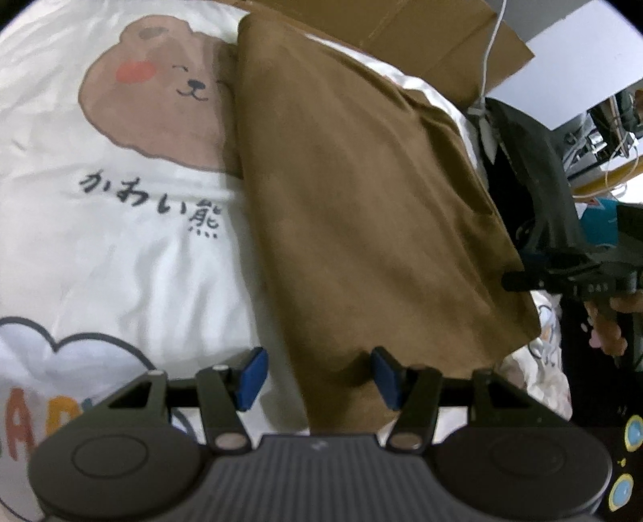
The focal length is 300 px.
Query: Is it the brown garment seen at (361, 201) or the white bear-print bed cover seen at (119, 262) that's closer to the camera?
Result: The white bear-print bed cover
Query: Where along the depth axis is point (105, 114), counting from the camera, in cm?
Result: Approx. 14.2cm
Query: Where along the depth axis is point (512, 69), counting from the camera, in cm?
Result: Approx. 33.0cm
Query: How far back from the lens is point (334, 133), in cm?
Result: Approx. 19.2cm
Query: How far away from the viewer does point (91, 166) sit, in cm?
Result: Approx. 13.3cm
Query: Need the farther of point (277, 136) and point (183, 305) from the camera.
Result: Point (277, 136)
